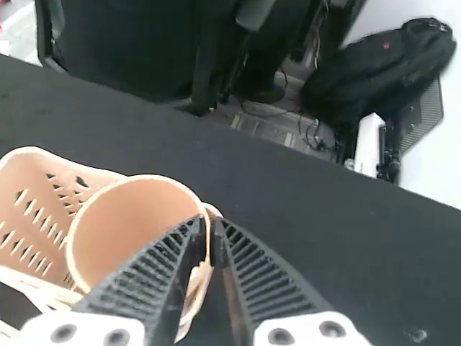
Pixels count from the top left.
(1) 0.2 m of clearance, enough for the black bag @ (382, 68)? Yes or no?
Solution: no
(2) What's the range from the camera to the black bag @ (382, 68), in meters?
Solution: 1.072 m
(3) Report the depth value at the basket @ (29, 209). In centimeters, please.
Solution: 22.9 cm
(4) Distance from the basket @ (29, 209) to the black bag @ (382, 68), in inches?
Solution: 43.7 in
